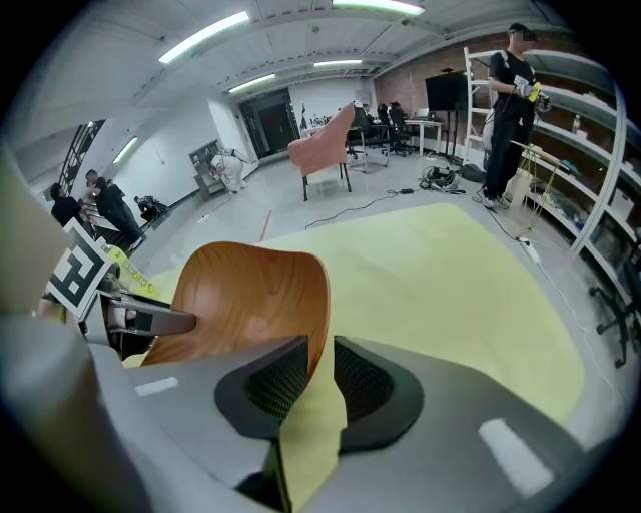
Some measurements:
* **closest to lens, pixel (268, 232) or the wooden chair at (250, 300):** the wooden chair at (250, 300)
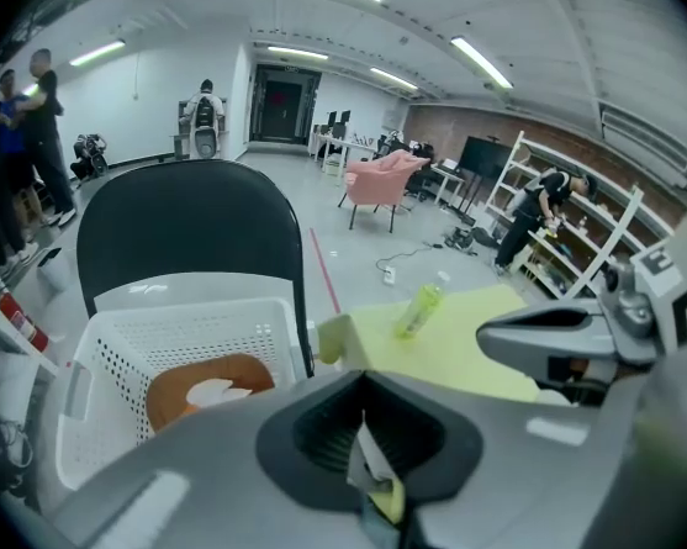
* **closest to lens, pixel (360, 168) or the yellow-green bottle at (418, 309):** the yellow-green bottle at (418, 309)
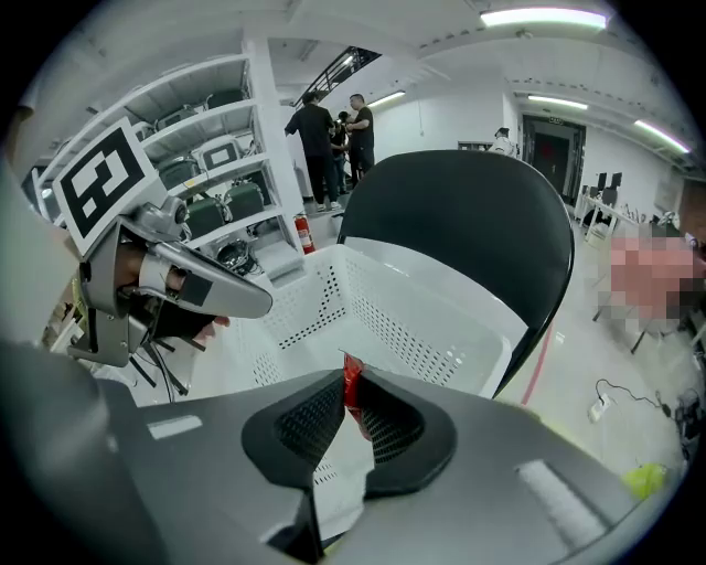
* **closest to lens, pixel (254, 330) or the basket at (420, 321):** the basket at (420, 321)
